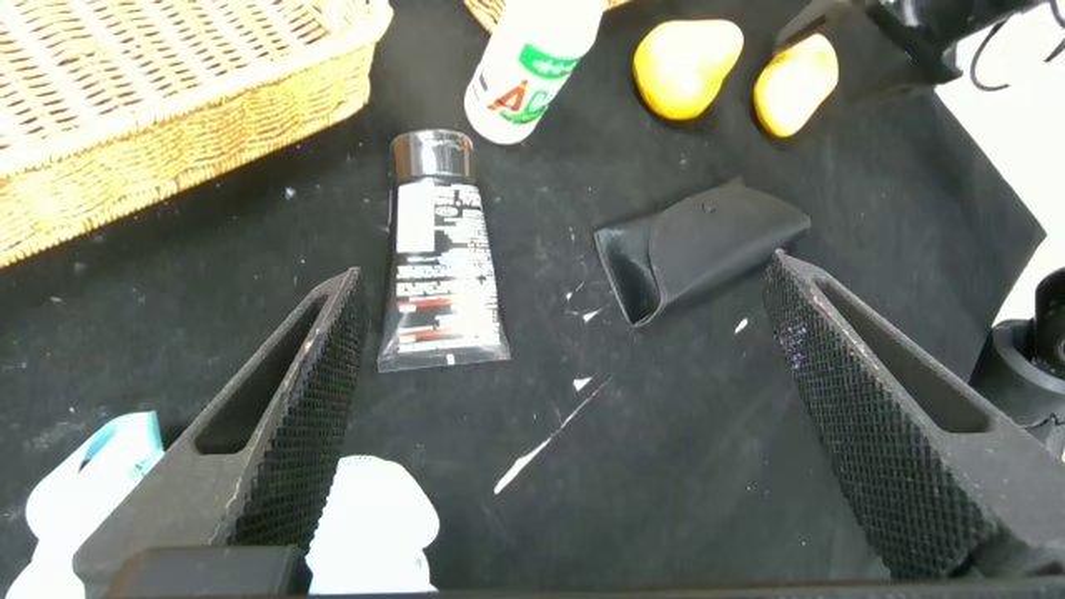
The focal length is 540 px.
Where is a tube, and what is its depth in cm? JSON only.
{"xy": [443, 265], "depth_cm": 29.2}
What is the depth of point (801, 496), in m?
0.37
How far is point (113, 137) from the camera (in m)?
0.21
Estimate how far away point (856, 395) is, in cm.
9.2
